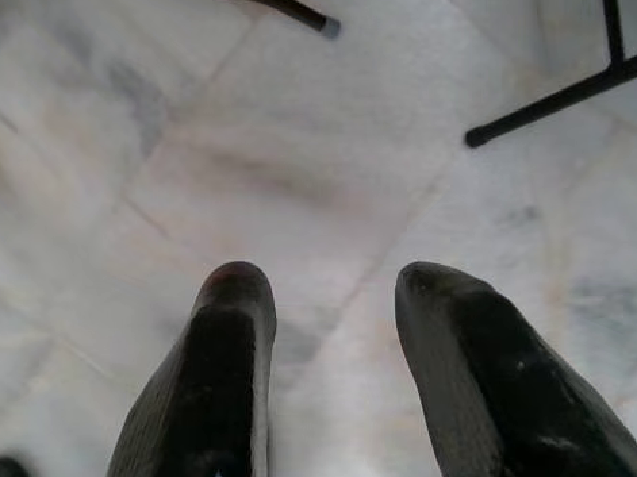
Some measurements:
What is the true 3D distance from the spot at pixel [290, 81] to the spot at pixel [42, 283]? I need it in cm.

40.3 cm.

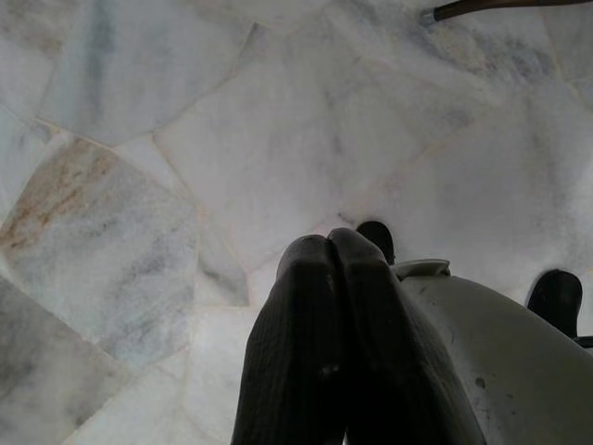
What is the true 3D distance from the spot at pixel [318, 214] to the spot at pixel [501, 101]? I need it in cm.

35.9 cm.

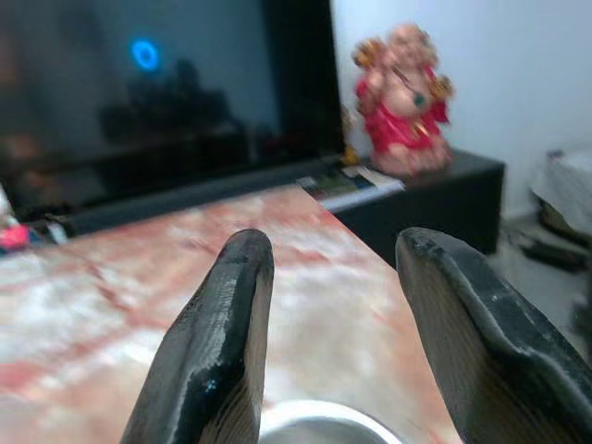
What is the true 3D distance from the spot at pixel [280, 334] to the spot at pixel [75, 18]? I need it in cm.

93.0 cm.

